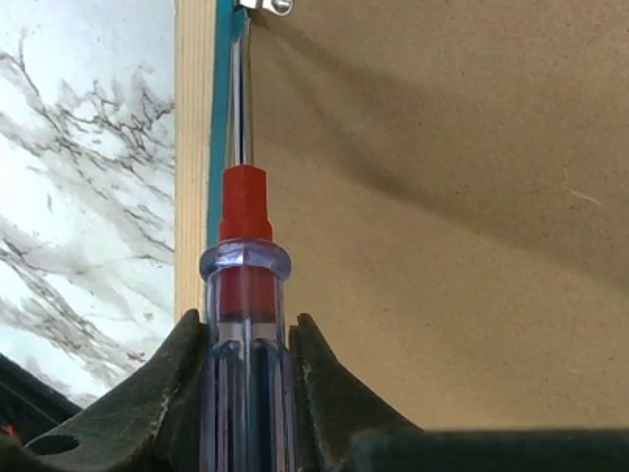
Taking depth into account, the surface at (x=575, y=250) and the surface at (x=449, y=382) are 6.5cm apart.
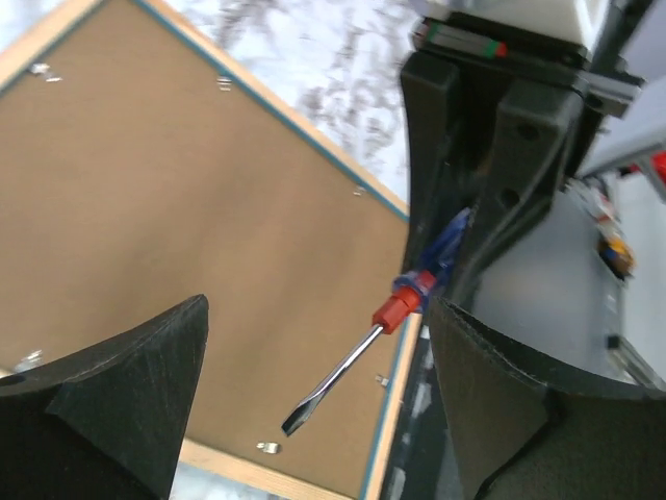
Taking depth into account, the surface at (x=128, y=142) and the surface at (x=639, y=109) are 79.8cm apart.
